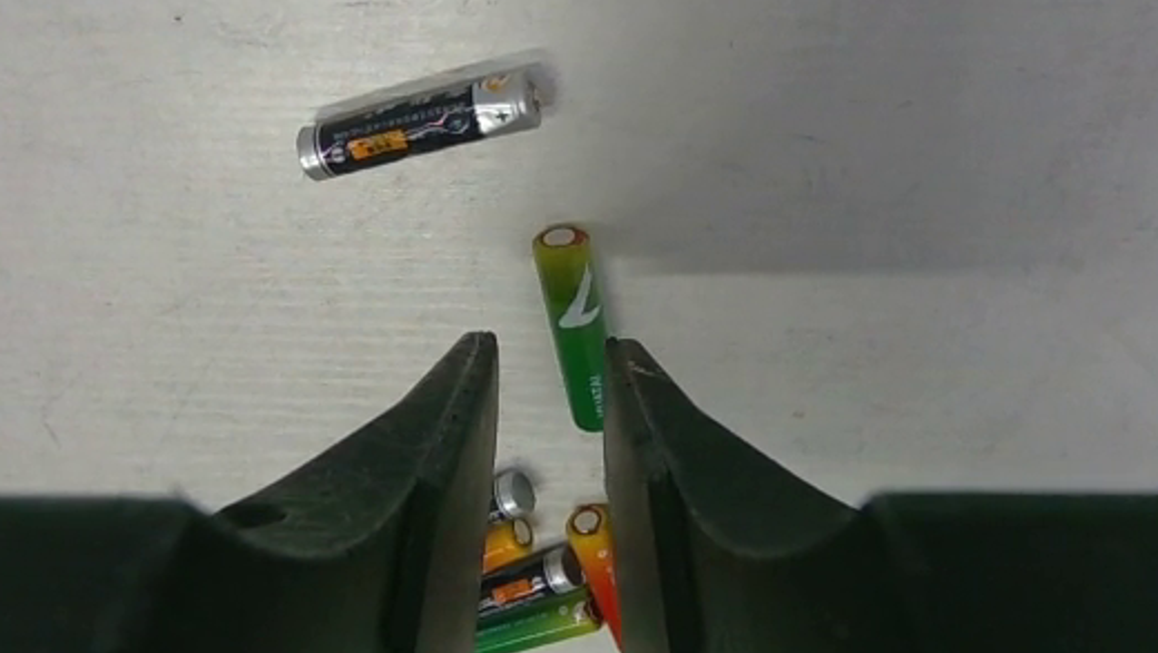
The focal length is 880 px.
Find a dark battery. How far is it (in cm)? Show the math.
Location: (426, 125)
Edge pixels: (298, 147), (536, 88)
Size in pixels = sqrt((536 - 298)^2 + (147 - 88)^2) = 245 px
Real size: about 4.3 cm
Distance from the camera = focal length * real size / size in pixels = 880 * 4.3 / 245 = 15.4 cm
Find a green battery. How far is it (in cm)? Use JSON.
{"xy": [575, 324], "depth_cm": 16.3}
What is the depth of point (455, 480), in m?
0.091
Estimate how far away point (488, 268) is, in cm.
16.9
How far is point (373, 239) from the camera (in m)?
0.168
